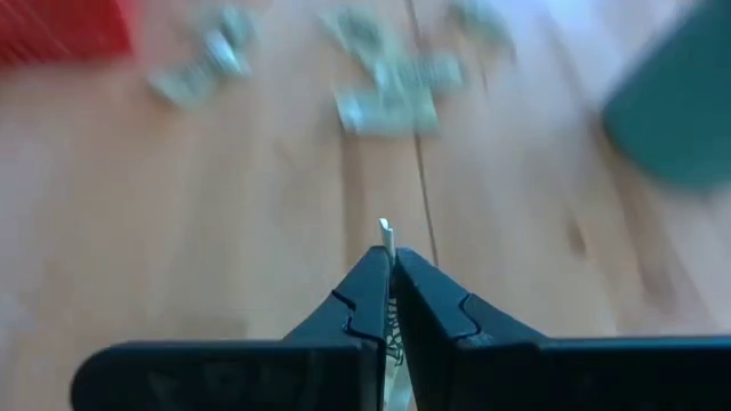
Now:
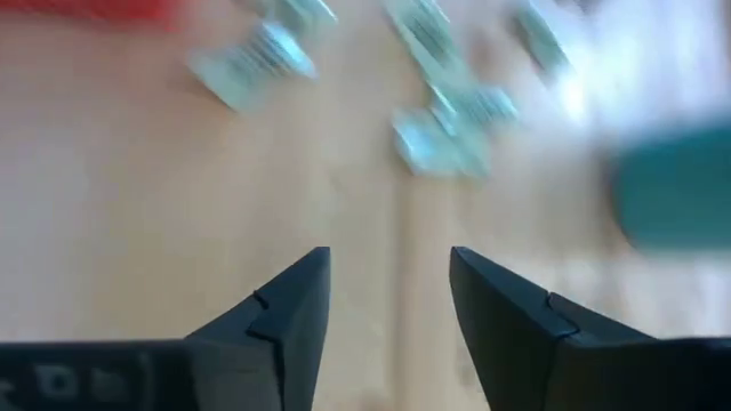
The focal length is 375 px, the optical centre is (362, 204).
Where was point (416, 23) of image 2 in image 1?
[352, 23]
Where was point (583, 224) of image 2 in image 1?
[584, 165]
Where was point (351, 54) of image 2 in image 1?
[290, 57]
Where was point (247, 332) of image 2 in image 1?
on the gripper
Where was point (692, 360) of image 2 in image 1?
on the gripper
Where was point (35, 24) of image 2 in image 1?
[37, 76]
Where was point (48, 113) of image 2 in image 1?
[35, 130]
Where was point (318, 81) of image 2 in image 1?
[259, 80]
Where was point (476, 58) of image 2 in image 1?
[417, 42]
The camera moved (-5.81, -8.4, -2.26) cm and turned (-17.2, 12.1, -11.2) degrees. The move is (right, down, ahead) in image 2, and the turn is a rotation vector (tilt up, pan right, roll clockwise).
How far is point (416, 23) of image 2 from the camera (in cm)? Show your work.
Match in image 1: (352, 23)
Lens distortion: small
With the camera's turn undone = (352, 23) rotated by (17.2, -12.1, 11.2) degrees = (317, -158)
Disparity in y = -158 - 23 = -181 px
Pixels from centre = -158 - 204 = -362 px
Depth = (focal length * move down - pixels from centre * move ahead) / disparity = (375 * (-8.4) - (-362) * (-2.26)) / (-181) = (-3150 - 818.12) / (-181) = -3968.12 / (-181) = 21.9 cm
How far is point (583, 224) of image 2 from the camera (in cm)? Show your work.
Match in image 1: (584, 165)
Lens distortion: small
With the camera's turn undone = (584, 165) rotated by (17.2, -12.1, 11.2) degrees = (511, 91)
Disparity in y = 91 - 224 = -133 px
Pixels from centre = 91 - 204 = -113 px
Depth = (focal length * move down - pixels from centre * move ahead) / disparity = (375 * (-8.4) - (-113) * (-2.26)) / (-133) = (-3150 - 255.38) / (-133) = -3405.38 / (-133) = 25.6 cm
